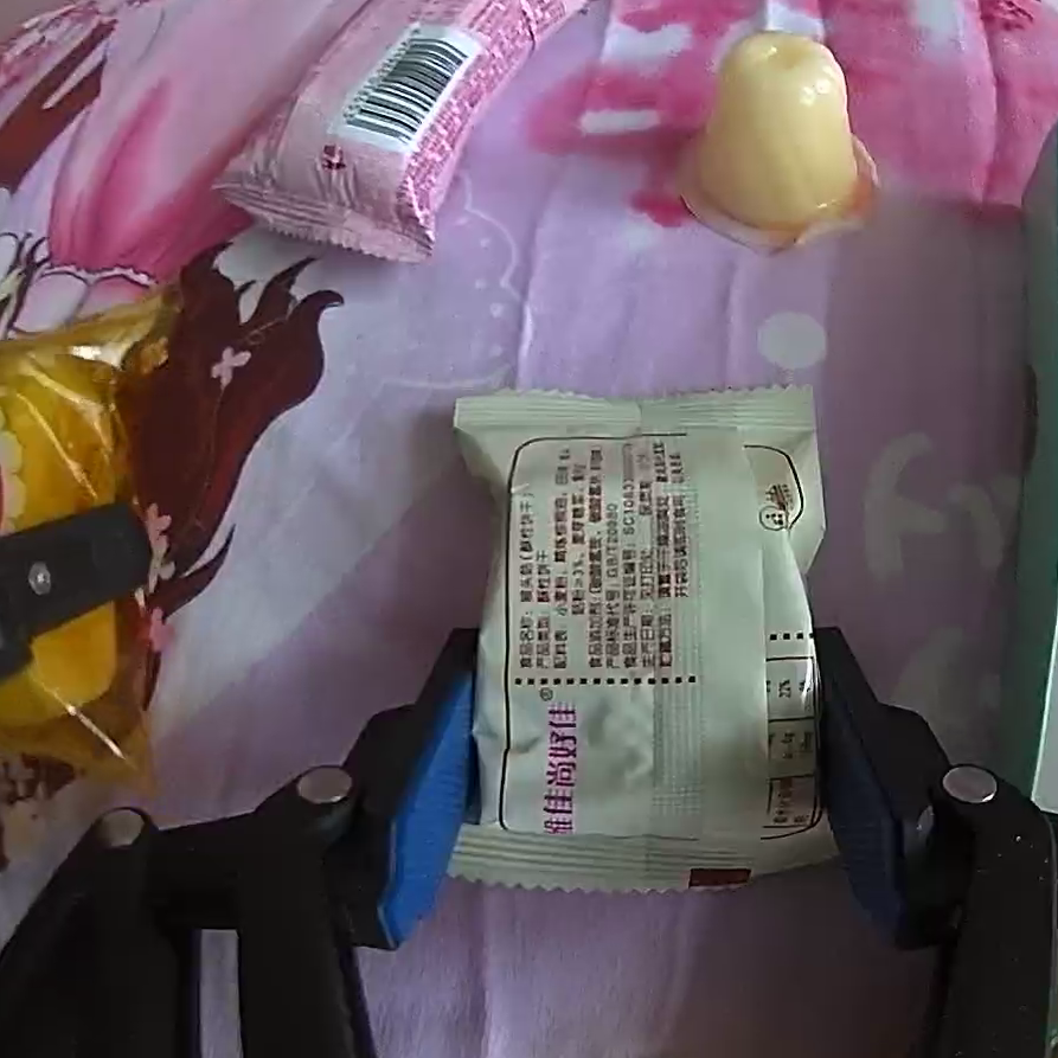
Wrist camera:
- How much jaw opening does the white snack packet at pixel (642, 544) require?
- 49 mm
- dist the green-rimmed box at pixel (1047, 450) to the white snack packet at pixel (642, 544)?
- 69 mm
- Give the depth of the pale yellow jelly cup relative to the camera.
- 136 mm
